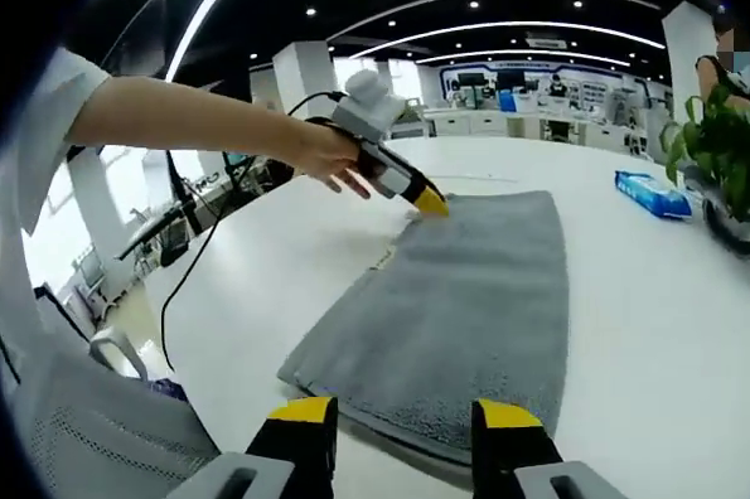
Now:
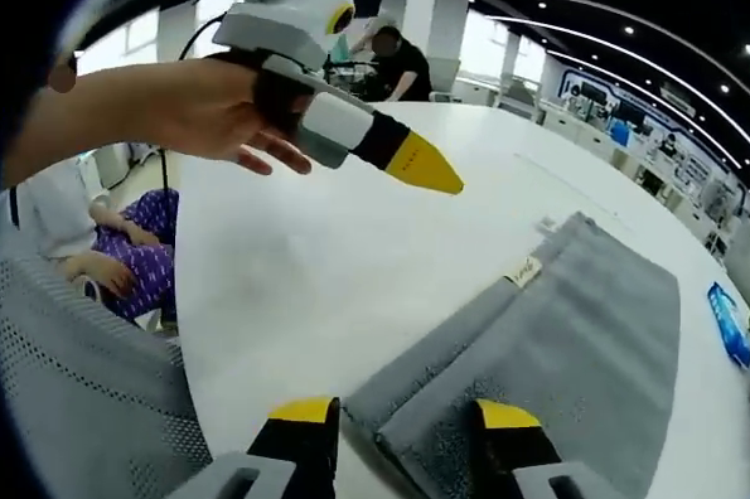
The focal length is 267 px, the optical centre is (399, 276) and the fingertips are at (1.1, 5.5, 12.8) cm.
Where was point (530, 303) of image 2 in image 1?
[383, 274]
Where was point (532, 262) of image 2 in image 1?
[391, 249]
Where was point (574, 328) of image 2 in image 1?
[428, 273]
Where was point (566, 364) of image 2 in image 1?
[425, 297]
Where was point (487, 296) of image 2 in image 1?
[354, 284]
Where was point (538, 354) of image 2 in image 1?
[398, 300]
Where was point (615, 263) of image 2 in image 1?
[471, 212]
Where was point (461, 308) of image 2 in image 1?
[337, 297]
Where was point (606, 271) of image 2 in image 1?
[459, 222]
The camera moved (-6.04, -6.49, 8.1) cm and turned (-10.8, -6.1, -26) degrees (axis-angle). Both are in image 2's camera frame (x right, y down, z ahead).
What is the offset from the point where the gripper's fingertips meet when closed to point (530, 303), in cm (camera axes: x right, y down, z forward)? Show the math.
In image 1: (383, 274)
Lens distortion: too large to triangulate
Estimated depth ≈ 16.8 cm
Right of the camera ≈ 9.0 cm
Down from the camera ≈ 1.8 cm
From the fingertips = (right, down, depth) - fingertips = (9.0, 1.8, 16.8) - (1.1, 5.5, 12.8) = (7.9, -3.7, 4.0) cm
Between the fingers? no
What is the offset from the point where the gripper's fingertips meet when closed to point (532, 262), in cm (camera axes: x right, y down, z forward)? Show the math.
In image 1: (391, 249)
Lens distortion: too large to triangulate
Estimated depth ≈ 20.1 cm
Right of the camera ≈ 11.0 cm
Down from the camera ≈ -1.2 cm
From the fingertips = (right, down, depth) - fingertips = (11.0, -1.2, 20.1) - (1.1, 5.5, 12.8) = (9.9, -6.7, 7.3) cm
Between the fingers? no
